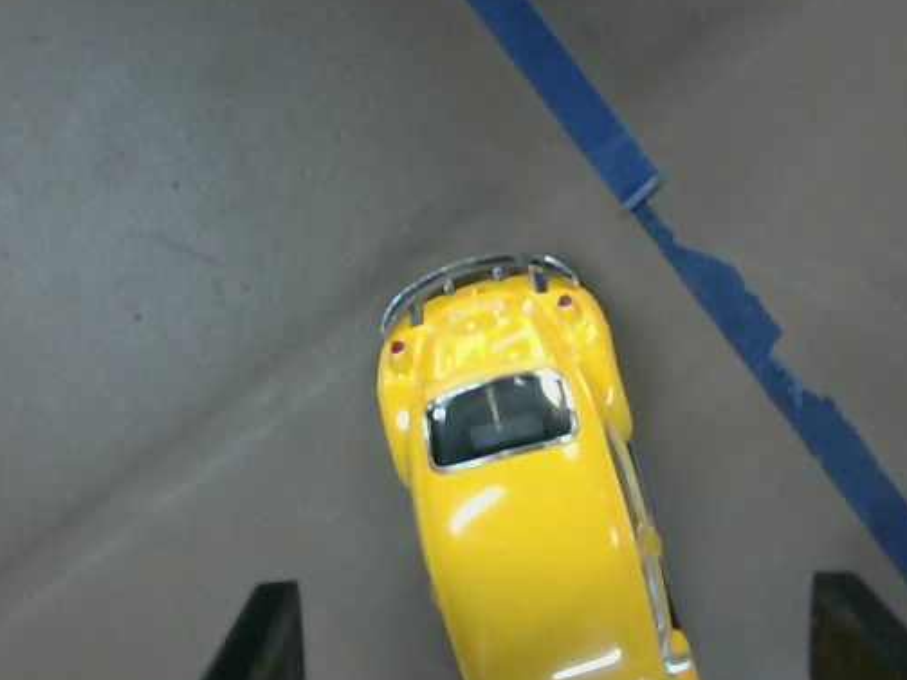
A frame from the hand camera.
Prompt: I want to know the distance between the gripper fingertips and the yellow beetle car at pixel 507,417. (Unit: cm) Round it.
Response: Roughly 4 centimetres

